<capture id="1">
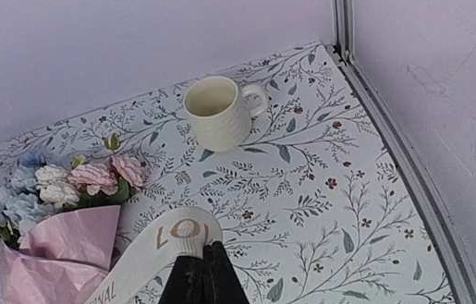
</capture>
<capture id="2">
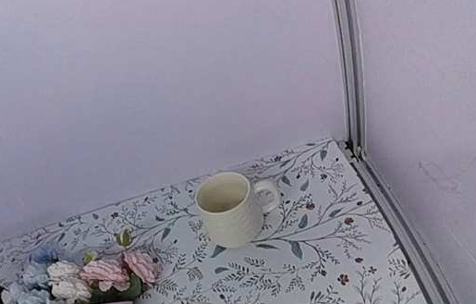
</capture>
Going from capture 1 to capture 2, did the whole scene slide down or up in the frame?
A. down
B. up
A

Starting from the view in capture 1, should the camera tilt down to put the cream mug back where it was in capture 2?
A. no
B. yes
A

